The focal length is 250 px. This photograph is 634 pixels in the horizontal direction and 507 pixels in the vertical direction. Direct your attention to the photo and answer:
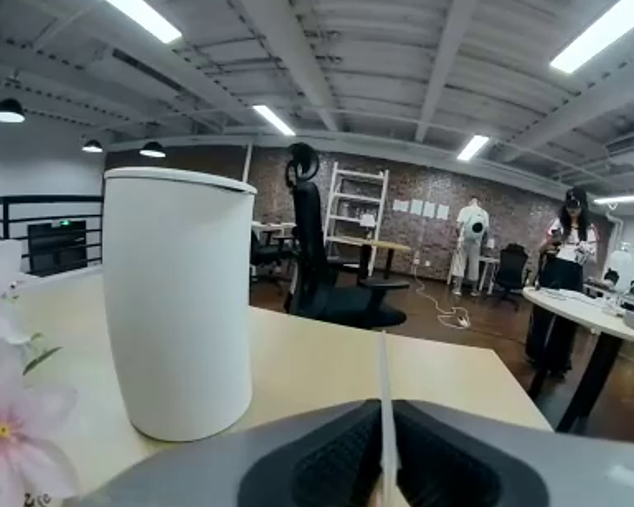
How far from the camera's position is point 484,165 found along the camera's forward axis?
390.9cm

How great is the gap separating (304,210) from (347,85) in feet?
10.149

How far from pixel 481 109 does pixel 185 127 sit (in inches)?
222.63

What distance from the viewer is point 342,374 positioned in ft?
1.040

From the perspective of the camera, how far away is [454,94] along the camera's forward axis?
2.642 metres

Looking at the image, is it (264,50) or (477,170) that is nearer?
(264,50)

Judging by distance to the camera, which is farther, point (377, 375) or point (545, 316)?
point (545, 316)

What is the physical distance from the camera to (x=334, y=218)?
4.730m

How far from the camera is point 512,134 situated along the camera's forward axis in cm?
298.6

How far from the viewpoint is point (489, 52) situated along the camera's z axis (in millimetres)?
1691

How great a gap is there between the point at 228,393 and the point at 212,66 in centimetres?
432.1

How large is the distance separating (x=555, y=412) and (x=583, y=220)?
1.433 m

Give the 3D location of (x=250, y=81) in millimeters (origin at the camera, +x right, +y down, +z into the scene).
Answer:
(-1116, -2614, 3521)

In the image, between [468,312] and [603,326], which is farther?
[468,312]

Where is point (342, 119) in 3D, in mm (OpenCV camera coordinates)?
(392, -2486, 4363)

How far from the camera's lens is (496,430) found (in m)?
0.056

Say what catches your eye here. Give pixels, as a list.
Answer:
- thin card (382, 415)

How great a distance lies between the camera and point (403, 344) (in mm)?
411
